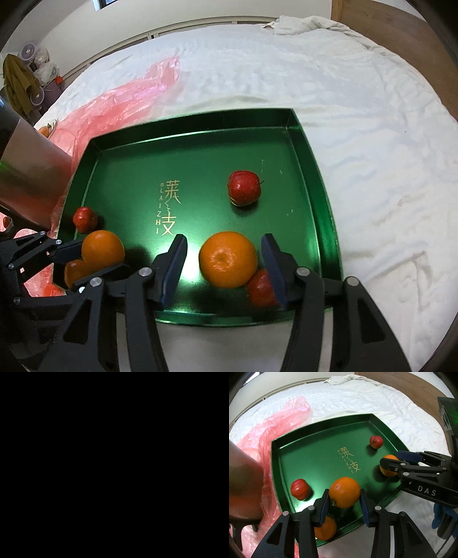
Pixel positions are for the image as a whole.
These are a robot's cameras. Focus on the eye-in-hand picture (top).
the small red fruits at pixel [244, 191] z distance from camera (inches):
5.8
width (the small red fruits at pixel [244, 191]) (inches):
1.1
